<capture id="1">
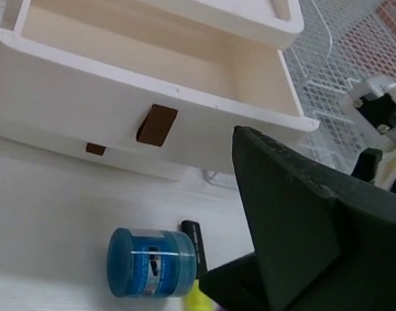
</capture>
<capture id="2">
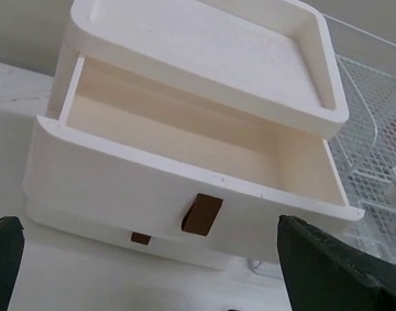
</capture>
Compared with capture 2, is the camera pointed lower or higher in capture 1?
Lower.
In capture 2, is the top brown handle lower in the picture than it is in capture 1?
Yes.
